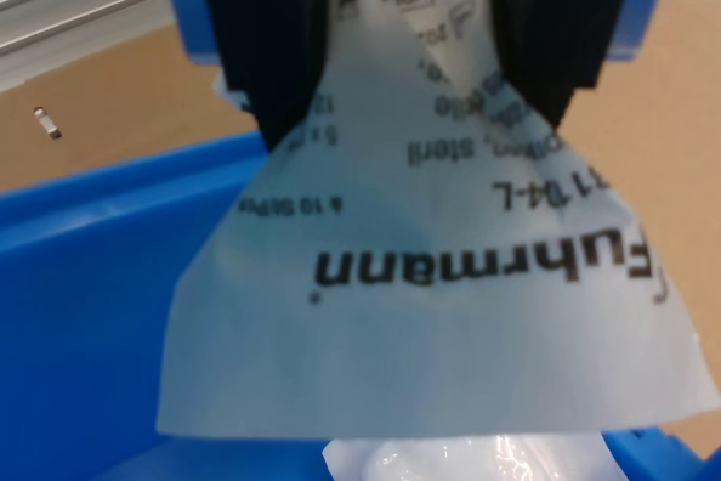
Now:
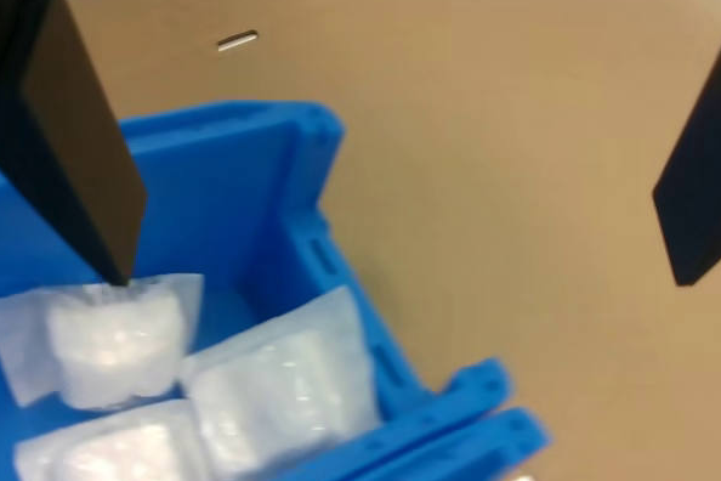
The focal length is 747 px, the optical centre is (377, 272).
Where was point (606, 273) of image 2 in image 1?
out of view
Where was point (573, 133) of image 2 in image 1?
[693, 135]
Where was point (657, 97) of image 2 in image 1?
out of view
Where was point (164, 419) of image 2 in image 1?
out of view
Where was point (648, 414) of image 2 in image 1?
out of view
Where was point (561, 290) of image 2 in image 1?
out of view
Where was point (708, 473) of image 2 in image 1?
out of view
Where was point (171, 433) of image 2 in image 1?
out of view
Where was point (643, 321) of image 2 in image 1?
out of view
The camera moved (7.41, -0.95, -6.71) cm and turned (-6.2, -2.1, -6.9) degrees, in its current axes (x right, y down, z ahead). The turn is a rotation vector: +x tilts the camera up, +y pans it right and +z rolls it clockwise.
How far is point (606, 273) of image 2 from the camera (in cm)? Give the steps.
Match in image 1: out of view, so can't triangulate
Depth by eye ≈ 40.9 cm
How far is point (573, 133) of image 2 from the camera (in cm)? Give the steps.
Match in image 1: (693, 135)
Lens distortion: small
With the camera's turn undone = (693, 135) rotated by (6.2, 2.1, 6.9) degrees = (754, 89)
Disparity in x = 754 - 573 = 181 px
Pixels from centre = 754 - 377 = 377 px
Depth = (focal length * move right - pixels from centre * move ahead) / disparity = (747 * 7.41 - 377 * (-6.71)) / 181 = (5535.27 - (-2529.67)) / 181 = 8064.94 / 181 = 44.6 cm
